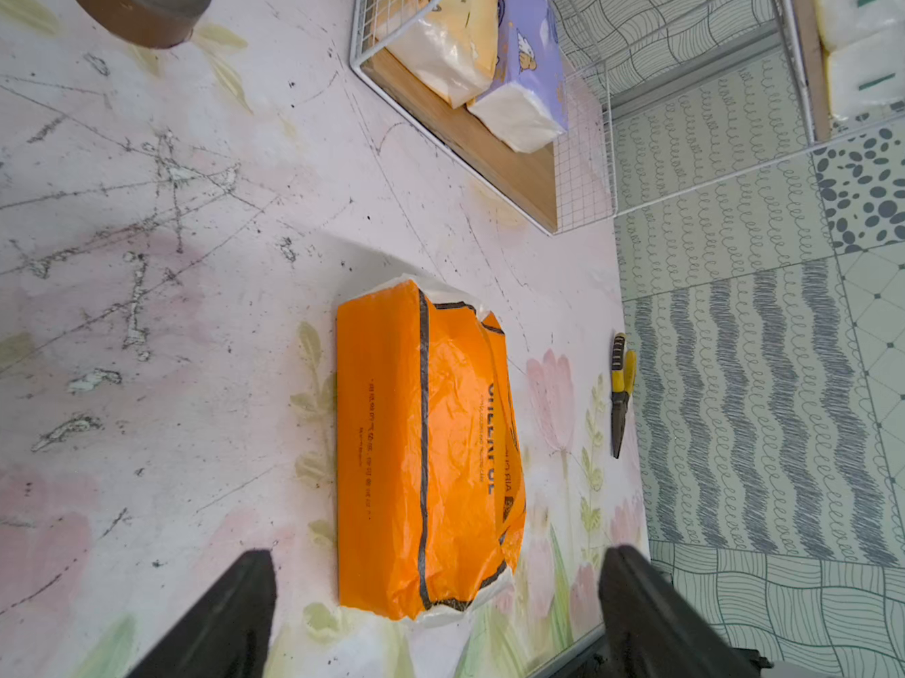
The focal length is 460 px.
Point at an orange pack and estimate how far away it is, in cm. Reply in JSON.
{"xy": [430, 466], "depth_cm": 22.5}
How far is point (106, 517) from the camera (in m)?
0.177
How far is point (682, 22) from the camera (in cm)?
68.8
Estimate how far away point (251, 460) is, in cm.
22.5
